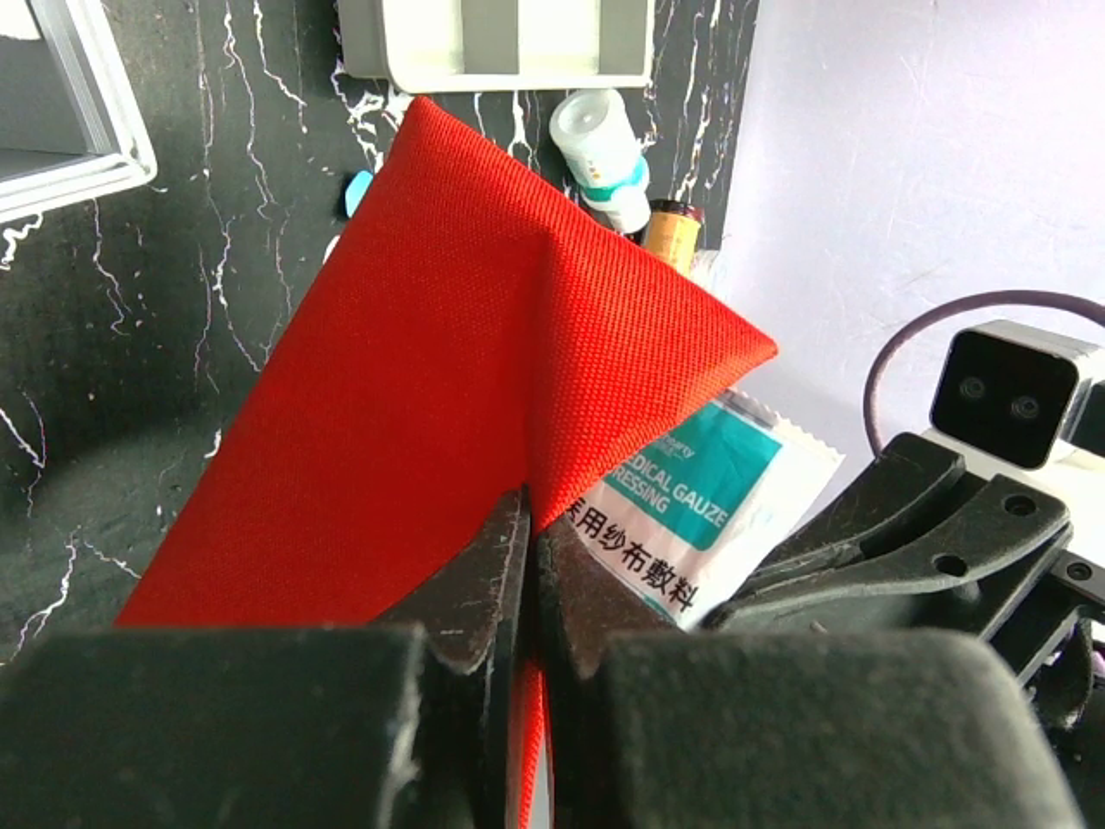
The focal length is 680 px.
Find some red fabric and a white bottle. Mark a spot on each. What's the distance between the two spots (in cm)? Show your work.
Red fabric: at (486, 344), depth ≈ 14.9 cm
White bottle: at (593, 133), depth ≈ 39.2 cm
Difference across the image ≈ 15.5 cm
Depth difference = 39.2 - 14.9 = 24.3 cm
Total distance = √(difference across the image² + depth difference²) = √(15.5² + 24.3²) = 28.8 cm
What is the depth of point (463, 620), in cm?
7.8
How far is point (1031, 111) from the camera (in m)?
0.598
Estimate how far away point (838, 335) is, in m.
0.730
